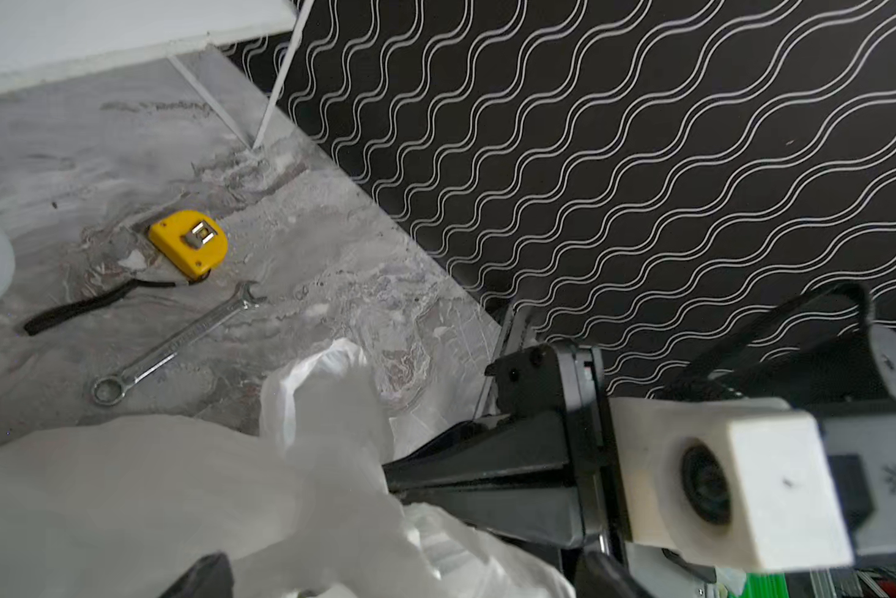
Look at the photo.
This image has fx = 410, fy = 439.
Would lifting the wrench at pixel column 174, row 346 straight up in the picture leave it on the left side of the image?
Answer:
yes
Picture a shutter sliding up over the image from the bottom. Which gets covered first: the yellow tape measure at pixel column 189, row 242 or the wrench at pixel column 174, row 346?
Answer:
the wrench
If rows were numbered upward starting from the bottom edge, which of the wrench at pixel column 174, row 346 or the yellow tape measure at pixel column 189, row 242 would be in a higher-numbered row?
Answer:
the yellow tape measure
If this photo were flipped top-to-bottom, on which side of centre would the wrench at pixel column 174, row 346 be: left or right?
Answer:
left
